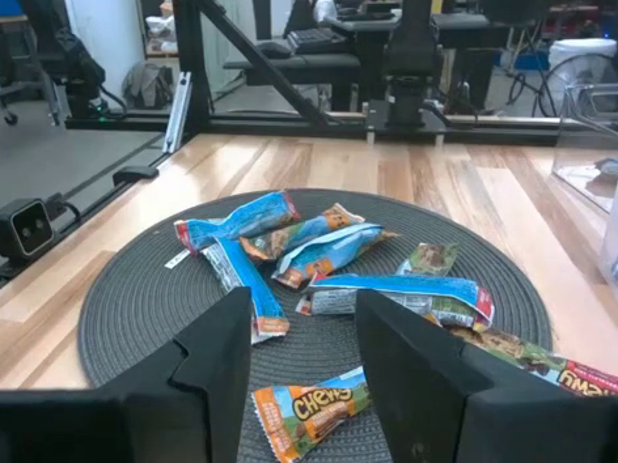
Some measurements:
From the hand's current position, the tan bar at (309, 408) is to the right.
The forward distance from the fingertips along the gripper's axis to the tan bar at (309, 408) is 9 cm.
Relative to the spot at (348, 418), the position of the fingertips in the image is higher.
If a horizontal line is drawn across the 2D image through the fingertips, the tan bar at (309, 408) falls below it.
